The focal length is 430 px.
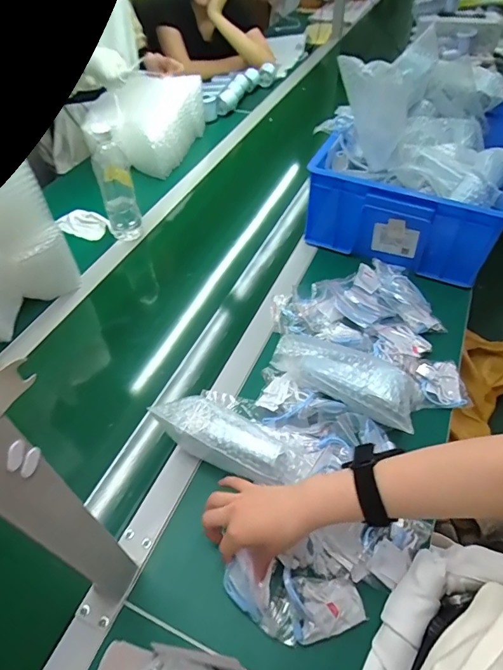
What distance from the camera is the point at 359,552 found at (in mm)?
482

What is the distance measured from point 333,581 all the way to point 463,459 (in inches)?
8.40

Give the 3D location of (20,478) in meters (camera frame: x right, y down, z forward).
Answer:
(-0.139, 0.086, 0.255)

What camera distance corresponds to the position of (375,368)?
1.895ft

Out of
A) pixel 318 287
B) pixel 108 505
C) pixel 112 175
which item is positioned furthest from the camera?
pixel 112 175

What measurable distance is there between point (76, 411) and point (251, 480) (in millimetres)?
602

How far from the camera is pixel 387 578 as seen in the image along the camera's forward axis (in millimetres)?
469

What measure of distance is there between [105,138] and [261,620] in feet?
2.47

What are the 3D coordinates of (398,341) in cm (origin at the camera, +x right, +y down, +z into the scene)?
(23.5, 1.0, 68.0)

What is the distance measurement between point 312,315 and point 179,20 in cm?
125.9

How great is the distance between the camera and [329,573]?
1.556ft

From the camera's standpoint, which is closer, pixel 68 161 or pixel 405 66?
pixel 405 66

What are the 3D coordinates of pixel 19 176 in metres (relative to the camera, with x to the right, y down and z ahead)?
(-0.340, -0.232, 0.624)

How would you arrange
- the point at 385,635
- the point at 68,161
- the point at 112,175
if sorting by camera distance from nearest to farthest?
the point at 385,635, the point at 112,175, the point at 68,161

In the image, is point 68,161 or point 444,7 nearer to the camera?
point 68,161

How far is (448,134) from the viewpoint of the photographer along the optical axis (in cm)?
81.5

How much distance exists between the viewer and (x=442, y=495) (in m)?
0.37

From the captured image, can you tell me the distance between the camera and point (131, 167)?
103.7cm

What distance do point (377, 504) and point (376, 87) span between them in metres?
0.61

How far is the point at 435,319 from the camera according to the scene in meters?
0.71

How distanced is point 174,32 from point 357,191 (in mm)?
1005

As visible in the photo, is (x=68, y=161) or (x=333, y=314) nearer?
(x=333, y=314)

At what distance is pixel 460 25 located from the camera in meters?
1.28
